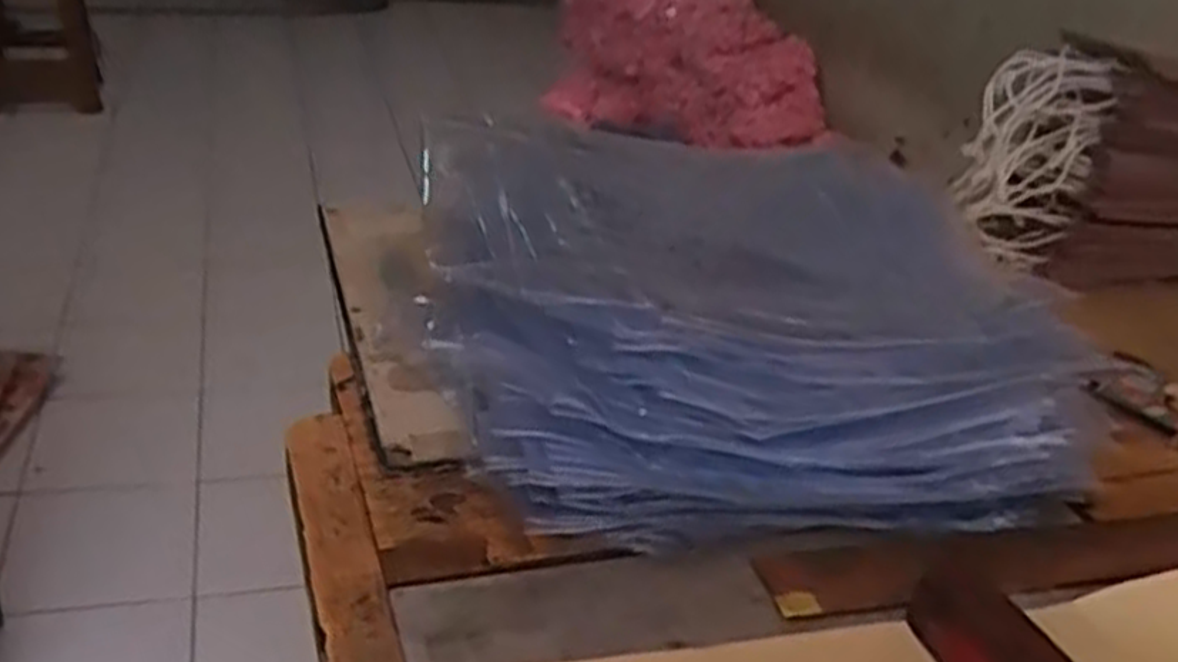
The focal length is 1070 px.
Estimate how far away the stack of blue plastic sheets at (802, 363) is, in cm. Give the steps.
Endpoints: (431, 350), (1092, 350)
Actual span ≈ 41.9 cm
Span in the image = 1092 − 431 = 661 px
Distance from the camera = focal length × actual span ÷ span in the image = 1070 × 41.9 ÷ 661 = 67.8 cm
